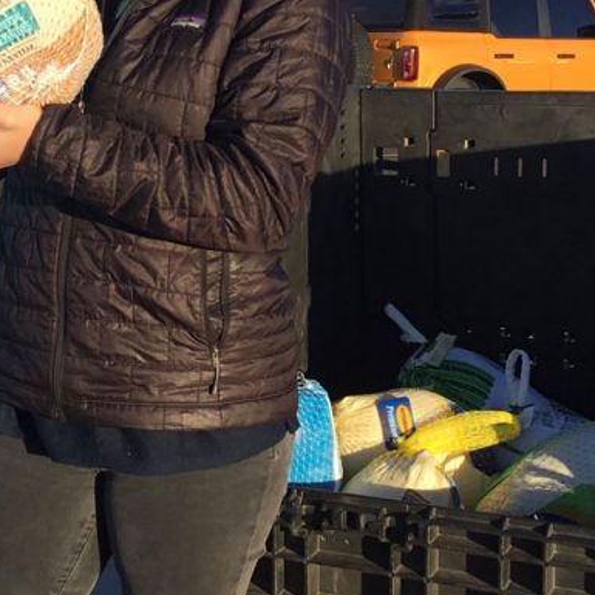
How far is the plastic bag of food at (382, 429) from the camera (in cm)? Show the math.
Edges: (342, 475), (454, 404)
True size ≈ 25.5 cm
Apparent size = √((454 − 342)² + (475 − 404)²) = 133 px
Focal length ≈ 1390 px
Depth = focal length × true size ÷ apparent size = 1390 × 25.5 ÷ 133 = 266.5 cm
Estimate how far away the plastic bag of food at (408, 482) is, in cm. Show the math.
Edges: (344, 484), (459, 498)
True size ≈ 20.4 cm
Apparent size = √((459 − 344)² + (498 − 484)²) = 116 px
Depth = focal length × true size ÷ apparent size = 1390 × 20.4 ÷ 116 = 244.4 cm
